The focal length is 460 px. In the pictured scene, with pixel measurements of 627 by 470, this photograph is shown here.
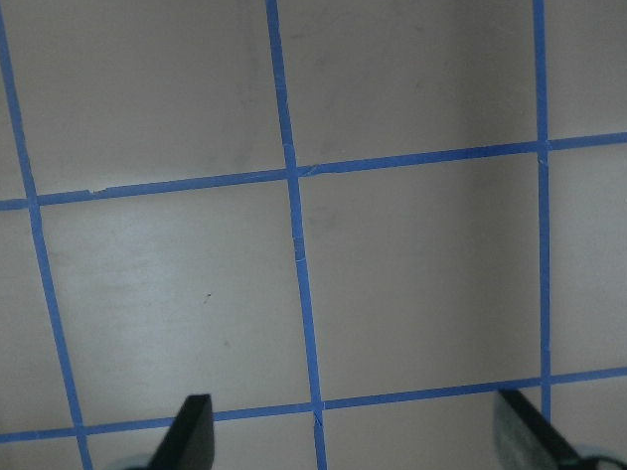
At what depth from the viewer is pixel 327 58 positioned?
422 millimetres

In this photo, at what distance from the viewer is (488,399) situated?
48.2cm

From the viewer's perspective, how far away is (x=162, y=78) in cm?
42.2

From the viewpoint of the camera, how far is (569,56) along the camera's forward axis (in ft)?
1.395

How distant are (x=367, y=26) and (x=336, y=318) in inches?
10.94

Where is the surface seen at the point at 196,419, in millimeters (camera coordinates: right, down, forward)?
(-33, 52, 129)

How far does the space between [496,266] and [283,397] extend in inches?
9.98

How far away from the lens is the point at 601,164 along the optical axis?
17.44 inches

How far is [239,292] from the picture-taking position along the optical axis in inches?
18.03

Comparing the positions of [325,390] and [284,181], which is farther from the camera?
[325,390]

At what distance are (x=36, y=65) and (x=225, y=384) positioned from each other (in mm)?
351

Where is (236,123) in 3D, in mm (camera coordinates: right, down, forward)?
(-71, -103, 430)

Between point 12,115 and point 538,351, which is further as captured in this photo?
point 538,351

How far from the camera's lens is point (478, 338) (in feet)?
1.544

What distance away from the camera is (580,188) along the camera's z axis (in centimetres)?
44.6

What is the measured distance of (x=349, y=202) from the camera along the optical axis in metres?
0.445

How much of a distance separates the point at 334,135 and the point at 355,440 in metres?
0.316

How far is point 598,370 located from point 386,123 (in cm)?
34.0

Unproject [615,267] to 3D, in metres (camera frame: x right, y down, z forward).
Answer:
(0.303, 0.033, 0.461)

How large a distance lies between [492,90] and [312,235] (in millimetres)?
216
